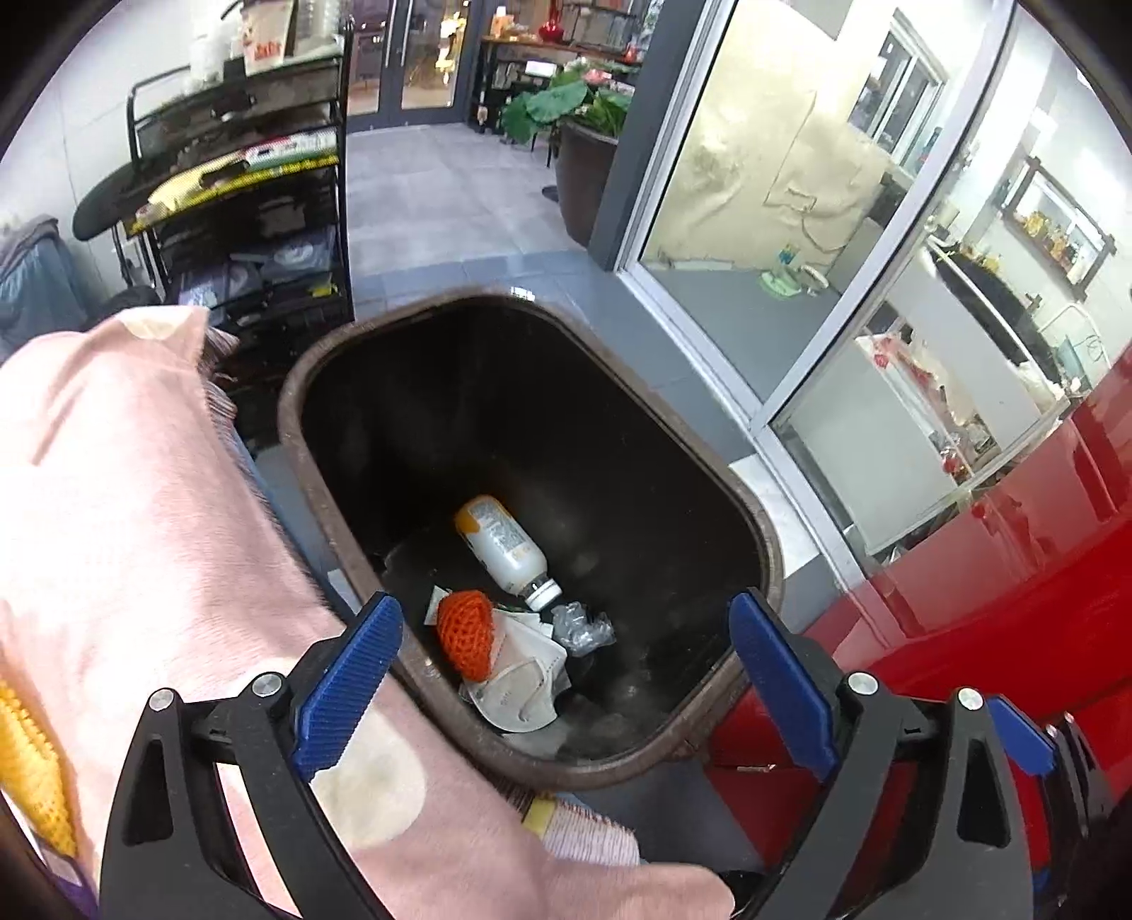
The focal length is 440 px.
Q: Depth-wise, which is further back, the potted plant or the small bottle seen at 493,535?
A: the potted plant
Q: Can you estimate how long the small bottle seen at 493,535 is? [metres]
A: approx. 0.142 m
Q: Exceeds 0.039 m in width: the small bottle seen at 493,535? Write 1 for yes and 0 for no.
A: 1
